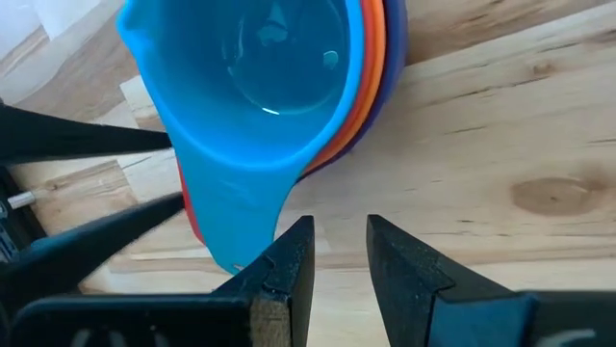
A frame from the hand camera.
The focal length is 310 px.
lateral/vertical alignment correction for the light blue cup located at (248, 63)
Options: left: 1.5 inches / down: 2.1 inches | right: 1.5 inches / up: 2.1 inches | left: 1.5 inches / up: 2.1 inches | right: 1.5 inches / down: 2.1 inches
left: 1.5 inches / up: 2.1 inches
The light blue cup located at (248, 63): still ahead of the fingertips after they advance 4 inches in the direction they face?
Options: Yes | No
No
